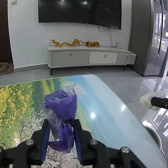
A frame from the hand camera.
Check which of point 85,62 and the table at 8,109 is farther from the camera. point 85,62
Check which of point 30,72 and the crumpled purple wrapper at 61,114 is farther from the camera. point 30,72
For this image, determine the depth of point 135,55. 211.8 centimeters
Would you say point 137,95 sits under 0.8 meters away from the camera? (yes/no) no
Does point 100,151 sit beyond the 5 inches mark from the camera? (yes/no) no
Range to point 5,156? 4.8 centimeters
